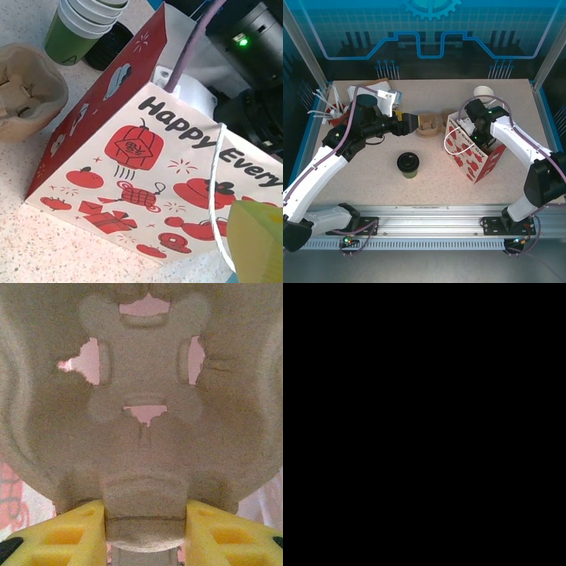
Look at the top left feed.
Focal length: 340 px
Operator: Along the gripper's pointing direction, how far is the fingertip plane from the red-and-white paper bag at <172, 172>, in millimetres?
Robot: 168mm
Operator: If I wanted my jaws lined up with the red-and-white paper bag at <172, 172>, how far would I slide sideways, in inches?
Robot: right by 2.3in
